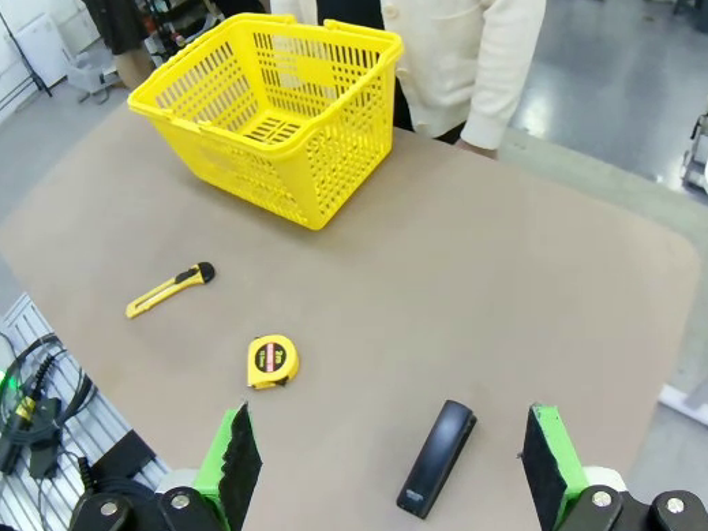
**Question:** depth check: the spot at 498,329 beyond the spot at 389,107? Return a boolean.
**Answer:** false

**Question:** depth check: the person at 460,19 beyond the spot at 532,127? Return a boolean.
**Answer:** false

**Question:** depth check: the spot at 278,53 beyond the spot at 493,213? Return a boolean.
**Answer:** true

